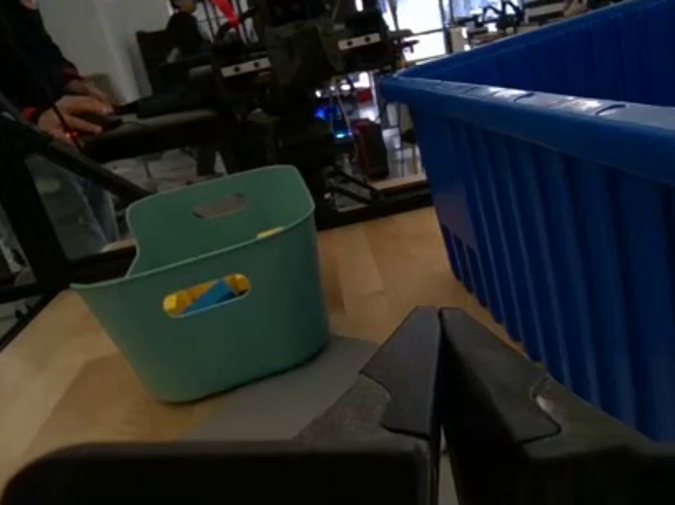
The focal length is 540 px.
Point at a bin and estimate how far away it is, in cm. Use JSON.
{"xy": [197, 353], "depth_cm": 39.9}
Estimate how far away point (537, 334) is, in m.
0.33
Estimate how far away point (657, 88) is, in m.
0.57
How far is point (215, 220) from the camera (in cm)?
56.6
